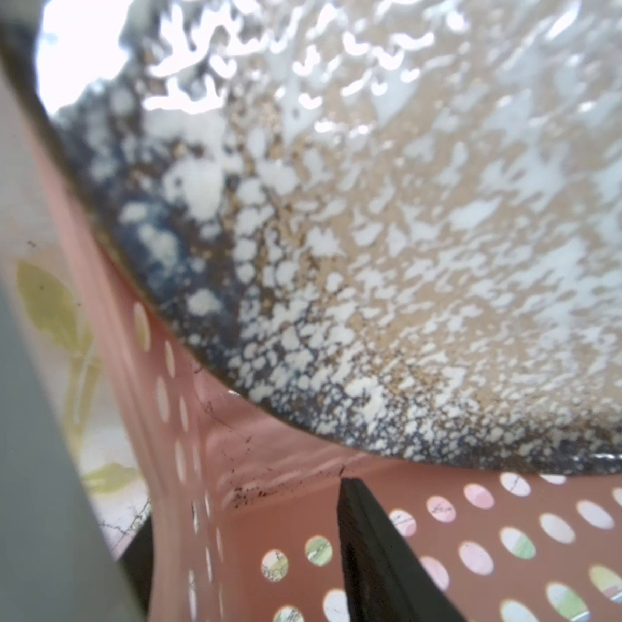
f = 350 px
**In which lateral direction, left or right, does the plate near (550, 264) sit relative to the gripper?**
Right

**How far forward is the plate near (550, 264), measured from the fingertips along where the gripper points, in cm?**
About 0.6 centimeters

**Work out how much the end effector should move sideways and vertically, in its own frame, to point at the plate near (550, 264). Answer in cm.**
Right 5.9 centimeters, then up 6.2 centimeters

